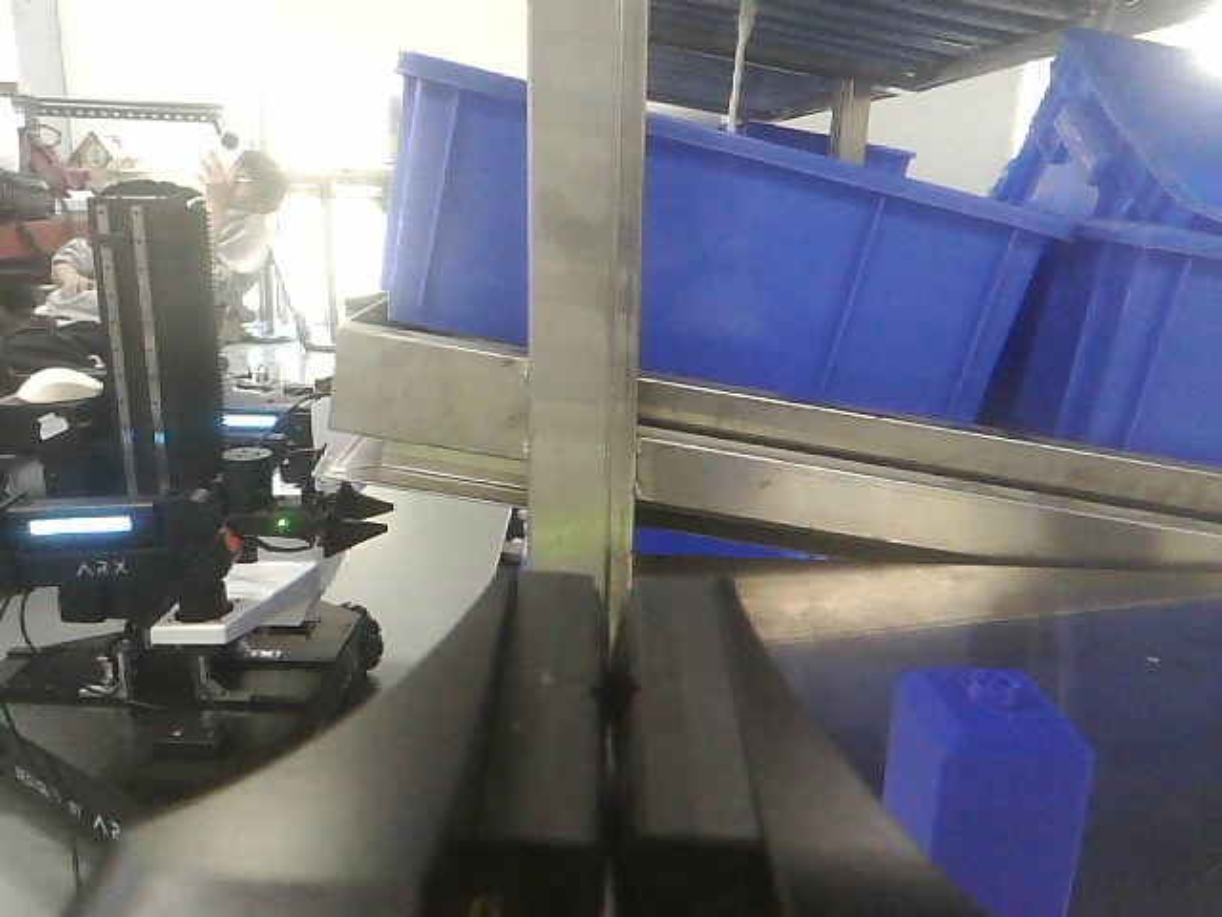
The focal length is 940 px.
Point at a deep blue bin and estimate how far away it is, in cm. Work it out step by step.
Location: (990, 772)
Edges: (884, 777), (1086, 804)
Apparent span = √((1086 - 884)² + (804 - 777)²) = 204 px
Actual span ≈ 6.0 cm
Distance from the camera = focal length × actual span / apparent span = 940 × 6.0 / 204 = 27.6 cm
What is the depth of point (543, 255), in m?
0.523
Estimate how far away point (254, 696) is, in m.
1.327
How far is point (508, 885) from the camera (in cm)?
7.1
